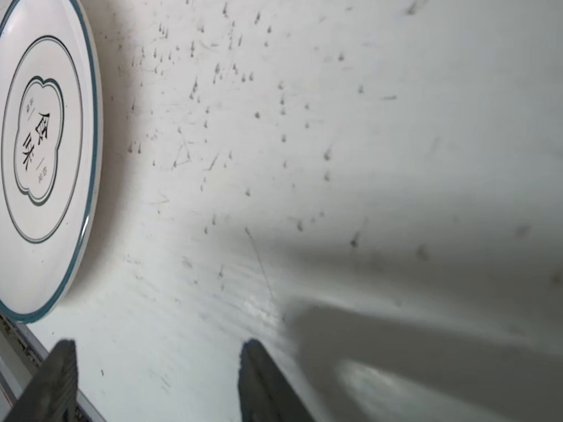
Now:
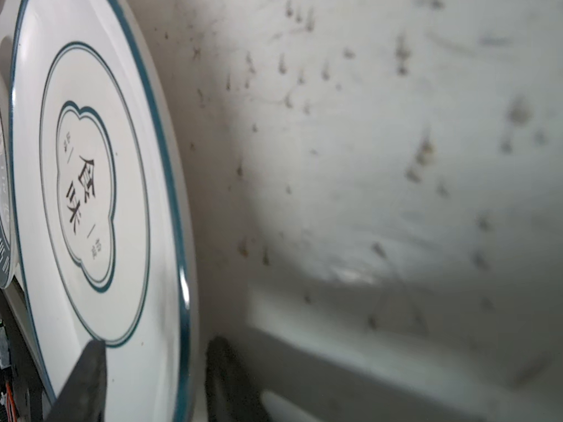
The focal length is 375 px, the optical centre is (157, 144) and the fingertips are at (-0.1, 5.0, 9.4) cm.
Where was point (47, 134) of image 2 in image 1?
[16, 101]
